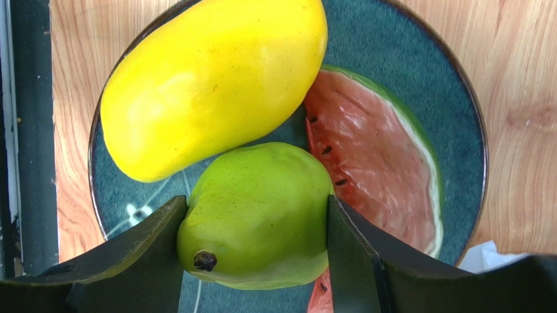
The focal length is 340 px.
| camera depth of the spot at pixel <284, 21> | 12 cm |
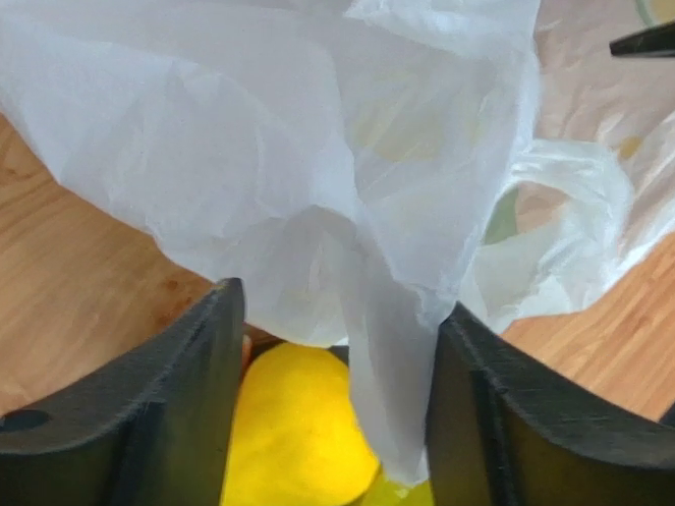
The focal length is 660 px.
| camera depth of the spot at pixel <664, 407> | 43 cm |
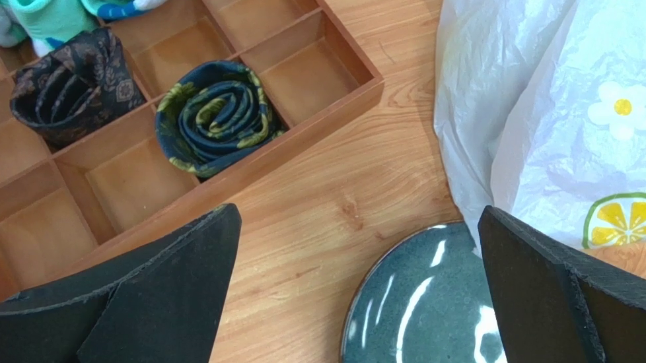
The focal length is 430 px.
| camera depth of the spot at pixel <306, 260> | 37 cm |
